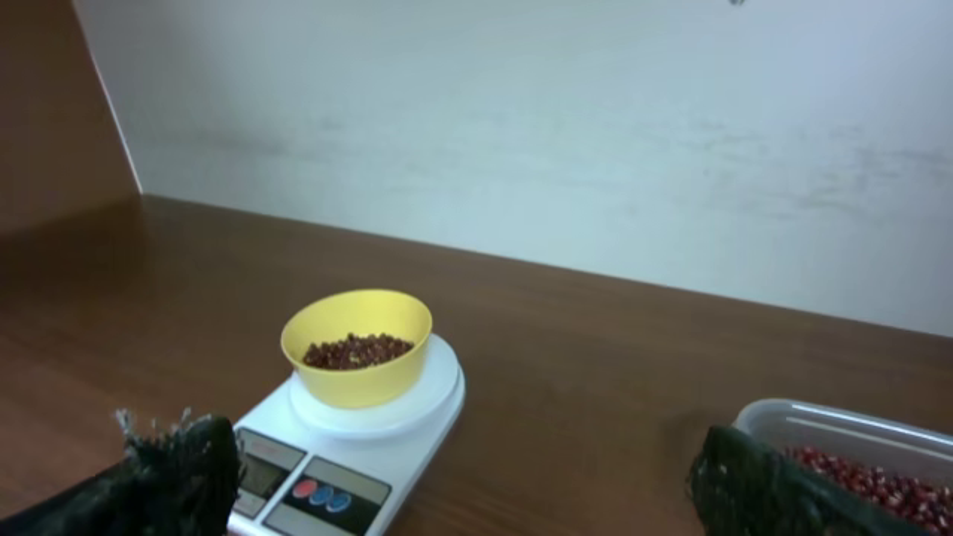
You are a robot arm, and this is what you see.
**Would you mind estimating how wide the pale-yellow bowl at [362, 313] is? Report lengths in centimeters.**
11.4 centimeters

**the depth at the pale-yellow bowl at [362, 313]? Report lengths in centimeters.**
44.6 centimeters

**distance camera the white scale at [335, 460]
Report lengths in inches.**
13.7 inches

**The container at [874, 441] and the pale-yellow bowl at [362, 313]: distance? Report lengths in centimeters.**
39.1 centimeters

